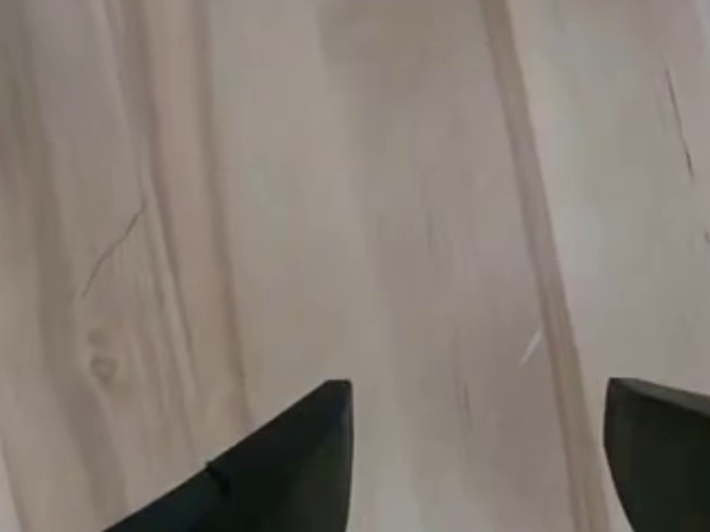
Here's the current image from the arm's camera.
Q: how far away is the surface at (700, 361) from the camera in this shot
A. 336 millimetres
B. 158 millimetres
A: B. 158 millimetres
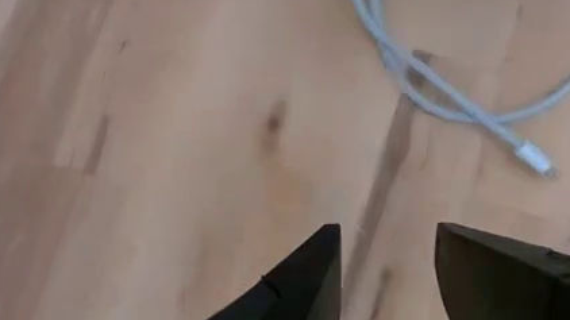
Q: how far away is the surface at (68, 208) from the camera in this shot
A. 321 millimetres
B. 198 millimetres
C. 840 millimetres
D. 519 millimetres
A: B. 198 millimetres
